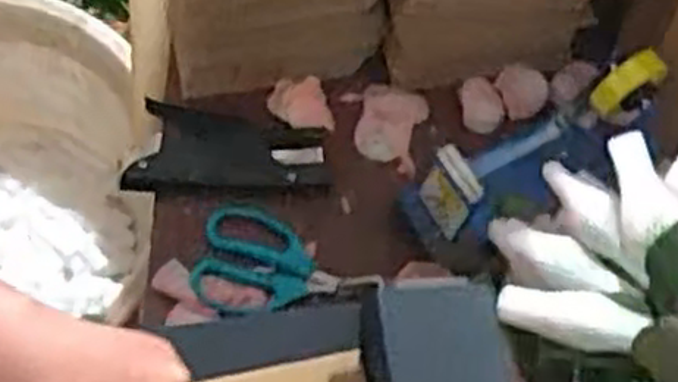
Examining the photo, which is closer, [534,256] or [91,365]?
[91,365]

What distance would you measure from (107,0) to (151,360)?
1482 mm

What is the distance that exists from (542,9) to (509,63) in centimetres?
7.2

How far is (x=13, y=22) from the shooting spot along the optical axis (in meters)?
1.397

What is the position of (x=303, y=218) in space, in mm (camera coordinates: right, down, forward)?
(-28, 20, 789)

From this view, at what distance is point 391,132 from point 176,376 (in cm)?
36.3

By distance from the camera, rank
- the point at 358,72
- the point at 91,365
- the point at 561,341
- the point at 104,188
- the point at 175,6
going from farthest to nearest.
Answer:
the point at 104,188
the point at 358,72
the point at 175,6
the point at 561,341
the point at 91,365

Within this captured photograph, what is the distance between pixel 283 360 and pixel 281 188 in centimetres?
19.7

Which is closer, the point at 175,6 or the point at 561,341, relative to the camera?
the point at 561,341

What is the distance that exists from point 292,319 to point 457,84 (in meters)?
0.296

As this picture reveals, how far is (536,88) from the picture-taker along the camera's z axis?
33.15 inches

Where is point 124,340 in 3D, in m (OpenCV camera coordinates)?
(-0.106, 0.073, 0.504)

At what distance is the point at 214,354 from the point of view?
617 mm

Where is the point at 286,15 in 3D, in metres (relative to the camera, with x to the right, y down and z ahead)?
(-0.038, -0.129, 0.741)

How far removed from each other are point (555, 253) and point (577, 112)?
9.47 inches

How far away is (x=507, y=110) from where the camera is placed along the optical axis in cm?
84.7

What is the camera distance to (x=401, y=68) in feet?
2.632

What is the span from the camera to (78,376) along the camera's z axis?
1.558ft

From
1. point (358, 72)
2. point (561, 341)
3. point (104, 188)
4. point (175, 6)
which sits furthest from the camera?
point (104, 188)

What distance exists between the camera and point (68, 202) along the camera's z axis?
1.627 metres

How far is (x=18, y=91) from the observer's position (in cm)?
155.5

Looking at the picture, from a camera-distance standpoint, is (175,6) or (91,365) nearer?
(91,365)

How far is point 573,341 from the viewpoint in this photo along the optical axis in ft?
1.847
